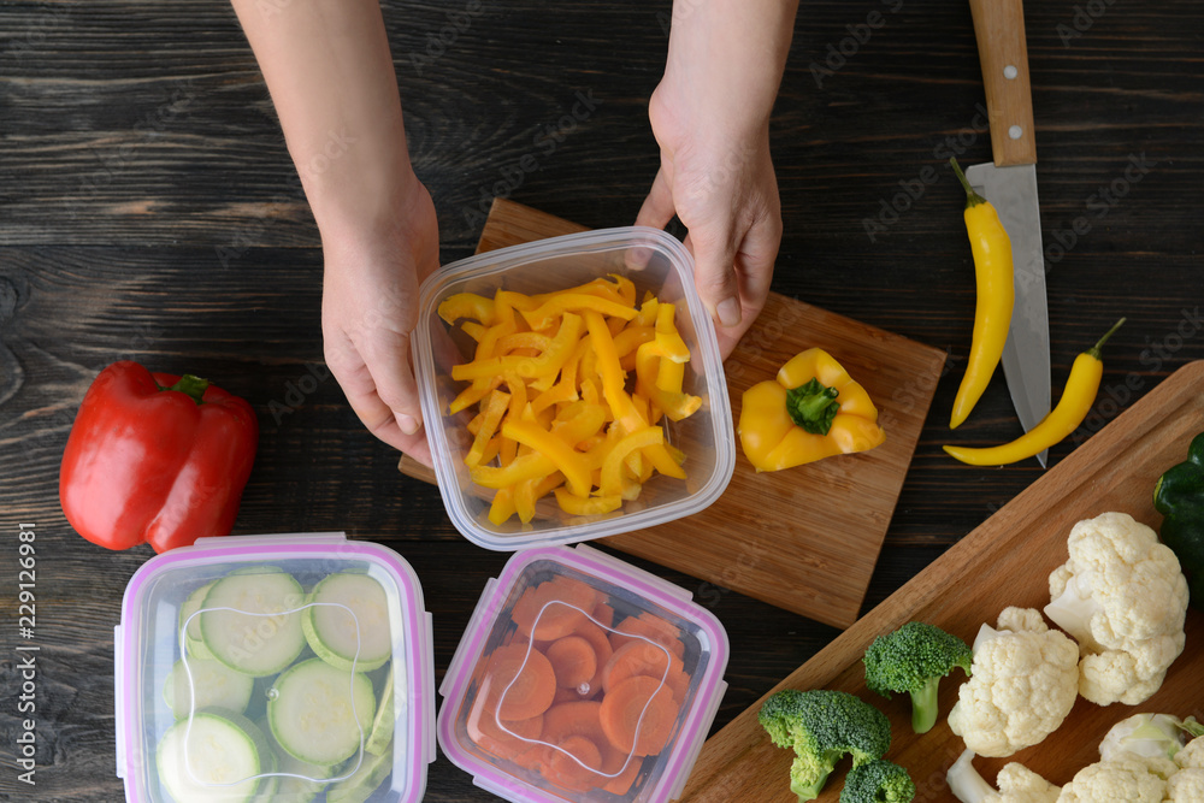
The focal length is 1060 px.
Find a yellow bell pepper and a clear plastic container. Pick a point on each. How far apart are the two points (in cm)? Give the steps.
Yellow bell pepper: pixel (807, 414), depth ≈ 50.7 cm
Clear plastic container: pixel (558, 275), depth ≈ 50.5 cm
Offset in the image plane ≈ 13.7 cm
Depth offset = 50.7 − 50.5 = 0.2 cm
Total distance = √(offset in the image plane² + depth offset²) = √(13.7² + 0.2²) = 13.7 cm
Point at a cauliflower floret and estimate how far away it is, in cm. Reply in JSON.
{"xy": [1120, 607], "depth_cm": 47.2}
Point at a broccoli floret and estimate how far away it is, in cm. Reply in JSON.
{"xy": [915, 667], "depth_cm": 47.4}
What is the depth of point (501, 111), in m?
0.55
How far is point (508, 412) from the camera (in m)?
0.48
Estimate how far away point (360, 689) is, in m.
0.47
